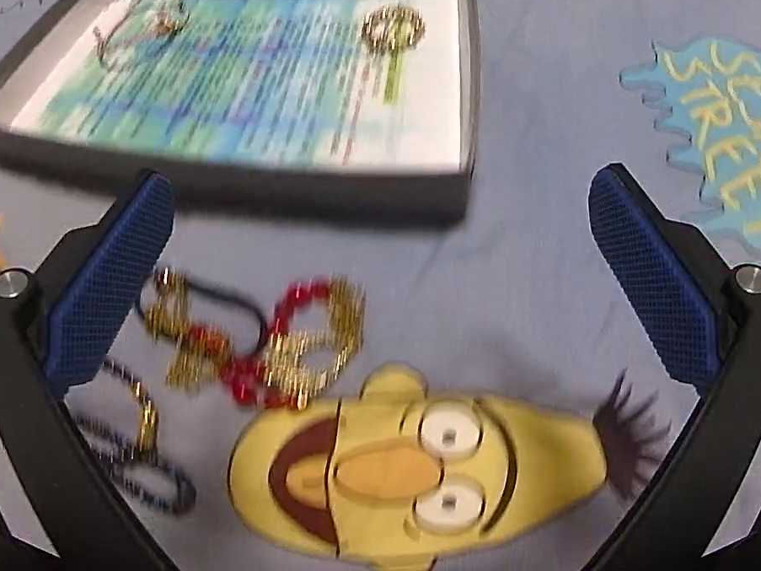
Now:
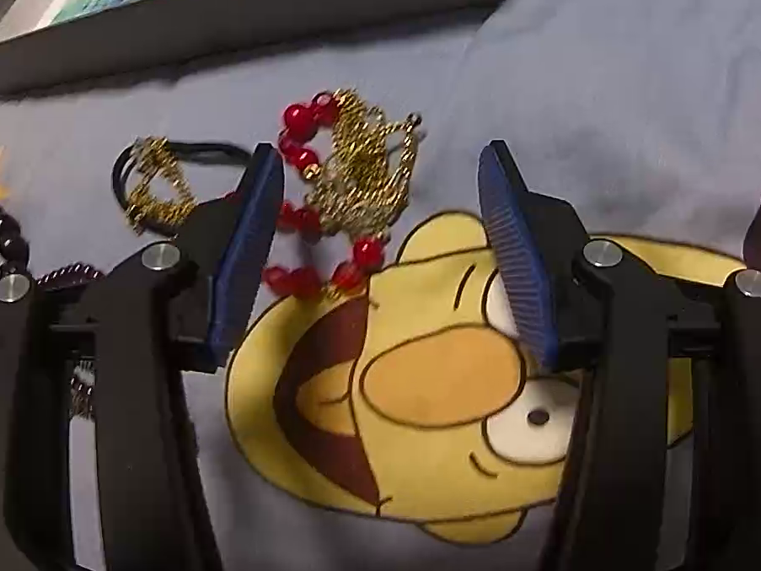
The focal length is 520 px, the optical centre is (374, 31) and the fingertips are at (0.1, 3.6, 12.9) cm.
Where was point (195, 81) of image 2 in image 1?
[204, 222]
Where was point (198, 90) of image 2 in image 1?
[207, 232]
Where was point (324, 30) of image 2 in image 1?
[315, 210]
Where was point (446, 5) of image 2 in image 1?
[416, 212]
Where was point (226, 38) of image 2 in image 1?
[237, 200]
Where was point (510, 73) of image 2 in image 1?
[459, 289]
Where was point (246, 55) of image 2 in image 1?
[250, 213]
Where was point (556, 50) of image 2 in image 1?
[494, 275]
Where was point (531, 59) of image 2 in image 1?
[476, 281]
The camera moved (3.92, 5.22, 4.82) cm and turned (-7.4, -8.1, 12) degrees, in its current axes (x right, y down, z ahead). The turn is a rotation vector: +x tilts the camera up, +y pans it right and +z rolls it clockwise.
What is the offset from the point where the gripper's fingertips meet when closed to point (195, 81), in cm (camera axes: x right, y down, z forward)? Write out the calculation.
Match in image 1: (204, 222)
Lens distortion: large, but it mostly cancels out here
With the camera's turn undone = (204, 222) rotated by (7.4, 8.1, -12) degrees = (320, 166)
Shift in x = 320 - 195 = 125 px
Pixels from centre = 320 - 374 = -54 px
Depth = (focal length * move right - pixels from centre * move ahead) / shift = (520 * 3.92 - (-54) * 4.82) / 125 = (2038.4 - (-260.28)) / 125 = 2298.68 / 125 = 18.4 cm
Right of the camera: about -6.6 cm
Down from the camera: about 1.9 cm
From the fingertips = (right, down, depth) - fingertips = (-6.6, 1.9, 18.4) - (0.1, 3.6, 12.9) = (-6.7, -1.7, 5.5) cm
Would the fingertips close on that exact spot? no
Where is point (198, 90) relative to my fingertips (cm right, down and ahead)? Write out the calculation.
Match in image 1: (207, 232)
Lens distortion: large, but it mostly cancels out here
With the camera's turn undone = (207, 232) rotated by (7.4, 8.1, -12) degrees = (325, 174)
Shift in x = 325 - 198 = 127 px
Pixels from centre = 325 - 374 = -49 px
Depth = (focal length * move right - pixels from centre * move ahead) / shift = (520 * 3.92 - (-49) * 4.82) / 127 = (2038.4 - (-236.18)) / 127 = 2274.58 / 127 = 17.9 cm
Right of the camera: about -6.4 cm
Down from the camera: about 2.2 cm
From the fingertips = (right, down, depth) - fingertips = (-6.4, 2.2, 17.9) - (0.1, 3.6, 12.9) = (-6.5, -1.4, 5.0) cm
Would the fingertips close on that exact spot? no
